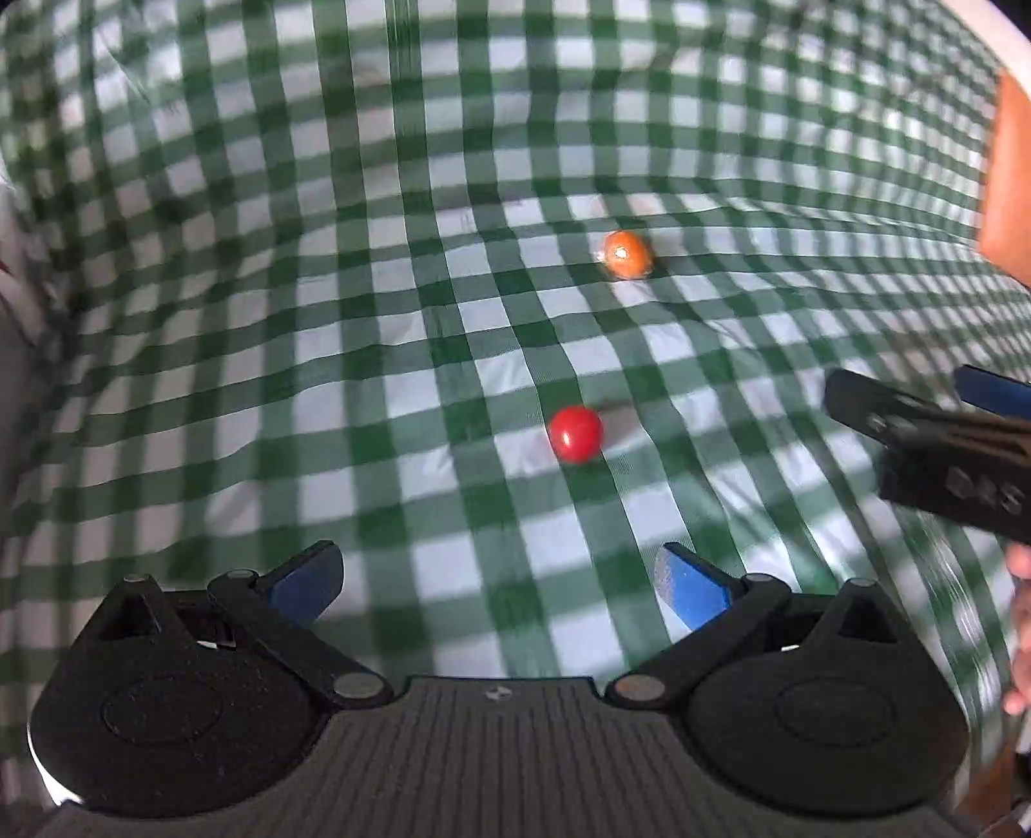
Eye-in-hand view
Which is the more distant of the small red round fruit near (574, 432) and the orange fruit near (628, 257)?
It's the orange fruit.
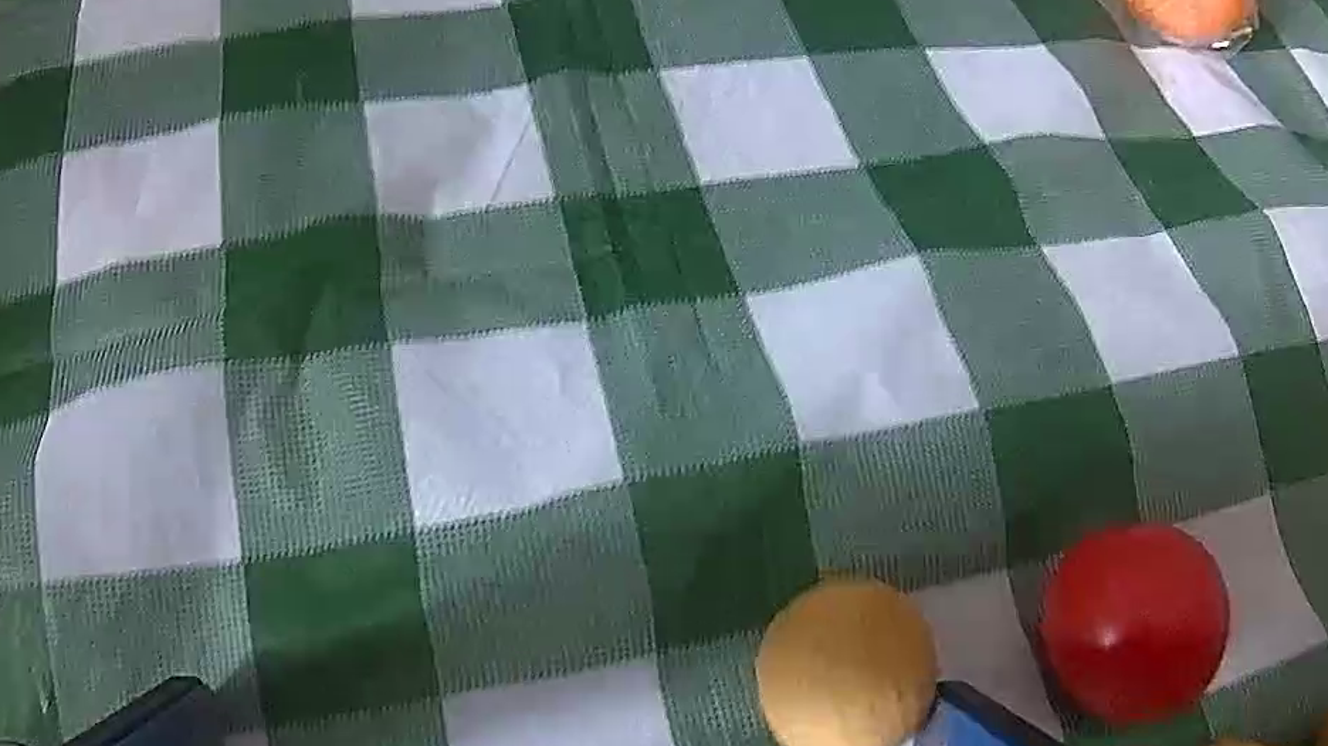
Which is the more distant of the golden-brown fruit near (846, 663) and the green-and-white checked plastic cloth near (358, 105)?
It's the green-and-white checked plastic cloth.
